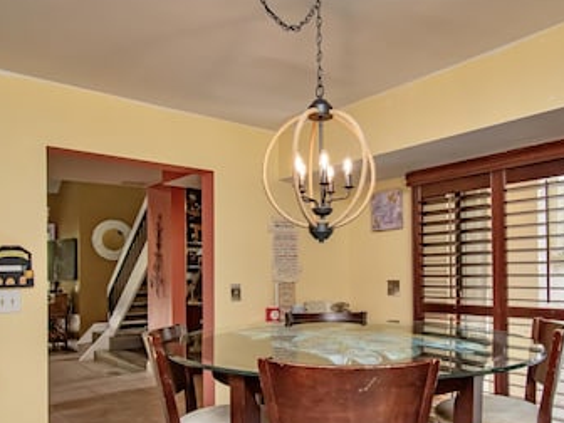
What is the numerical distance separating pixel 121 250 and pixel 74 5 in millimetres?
6985

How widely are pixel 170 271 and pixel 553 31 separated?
4448mm

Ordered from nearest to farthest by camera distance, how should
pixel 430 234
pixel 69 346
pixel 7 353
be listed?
pixel 7 353 < pixel 430 234 < pixel 69 346

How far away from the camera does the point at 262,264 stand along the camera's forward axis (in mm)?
3845

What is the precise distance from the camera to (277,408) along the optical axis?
3.92 feet

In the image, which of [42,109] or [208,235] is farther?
[208,235]

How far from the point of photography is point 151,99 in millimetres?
3350

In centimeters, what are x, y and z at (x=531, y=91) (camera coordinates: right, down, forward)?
(122, -58, 231)

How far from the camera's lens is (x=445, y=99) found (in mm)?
2736

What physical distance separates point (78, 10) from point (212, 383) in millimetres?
2525

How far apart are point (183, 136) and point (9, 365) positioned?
1787 mm

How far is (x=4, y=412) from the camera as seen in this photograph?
2.75m

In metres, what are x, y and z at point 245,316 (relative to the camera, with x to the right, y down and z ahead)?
(-0.27, 0.82, 3.72)

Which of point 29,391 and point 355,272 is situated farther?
point 355,272

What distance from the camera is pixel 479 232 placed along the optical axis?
3.16 meters

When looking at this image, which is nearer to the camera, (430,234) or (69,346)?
(430,234)

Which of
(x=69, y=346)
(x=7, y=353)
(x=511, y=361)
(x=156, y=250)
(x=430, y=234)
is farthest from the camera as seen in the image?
(x=69, y=346)

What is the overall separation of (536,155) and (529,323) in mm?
1040

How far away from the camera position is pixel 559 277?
269 centimetres

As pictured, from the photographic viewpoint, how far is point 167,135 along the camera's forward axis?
3487 mm

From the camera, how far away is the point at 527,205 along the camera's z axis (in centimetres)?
291

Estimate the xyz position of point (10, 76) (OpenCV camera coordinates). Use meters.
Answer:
(-1.50, -0.73, 2.99)

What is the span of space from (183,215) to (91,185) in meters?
4.19
